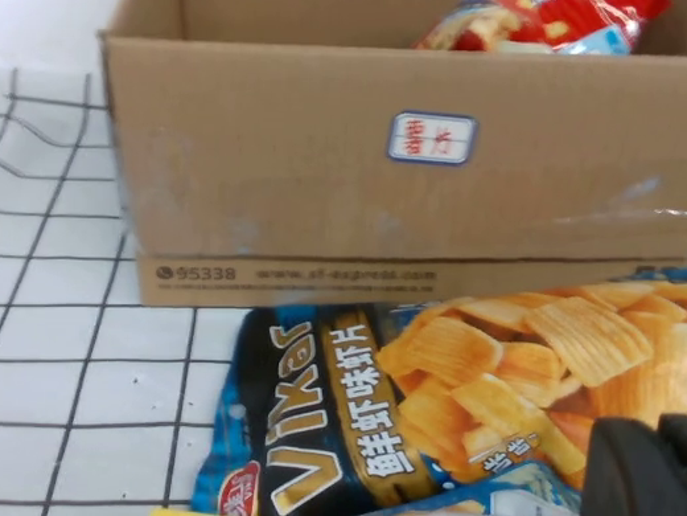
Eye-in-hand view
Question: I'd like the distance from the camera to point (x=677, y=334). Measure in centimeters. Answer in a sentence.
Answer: The range from the camera to point (x=677, y=334) is 31.3 cm.

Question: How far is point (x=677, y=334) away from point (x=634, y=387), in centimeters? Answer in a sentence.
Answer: A string stretched from point (x=677, y=334) to point (x=634, y=387) would measure 2.9 cm.

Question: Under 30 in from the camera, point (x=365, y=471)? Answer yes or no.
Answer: Yes

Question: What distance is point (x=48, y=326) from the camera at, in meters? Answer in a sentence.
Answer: From the viewpoint of this photo, point (x=48, y=326) is 0.416 m away.

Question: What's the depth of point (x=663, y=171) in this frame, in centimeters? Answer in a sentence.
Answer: Relative to the camera, point (x=663, y=171) sits at a depth of 38.6 cm.

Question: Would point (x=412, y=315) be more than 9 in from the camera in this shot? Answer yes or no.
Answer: Yes

